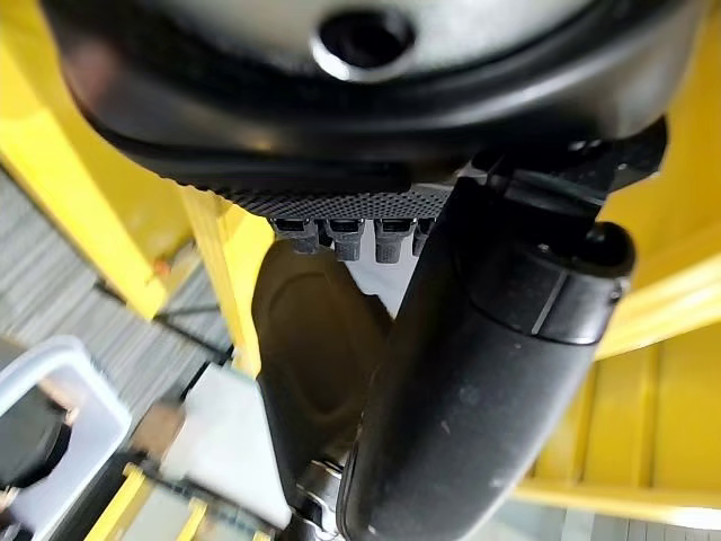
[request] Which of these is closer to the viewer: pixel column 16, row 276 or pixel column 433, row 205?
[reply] pixel column 433, row 205
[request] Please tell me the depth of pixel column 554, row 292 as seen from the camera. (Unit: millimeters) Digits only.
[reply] 60
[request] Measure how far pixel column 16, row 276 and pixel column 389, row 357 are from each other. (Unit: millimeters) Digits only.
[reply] 1165
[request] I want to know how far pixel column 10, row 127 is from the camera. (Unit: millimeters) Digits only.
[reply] 501
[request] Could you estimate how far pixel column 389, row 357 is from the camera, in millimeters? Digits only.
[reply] 87
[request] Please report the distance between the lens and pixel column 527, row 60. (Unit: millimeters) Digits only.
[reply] 45
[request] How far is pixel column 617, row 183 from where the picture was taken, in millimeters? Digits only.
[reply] 58
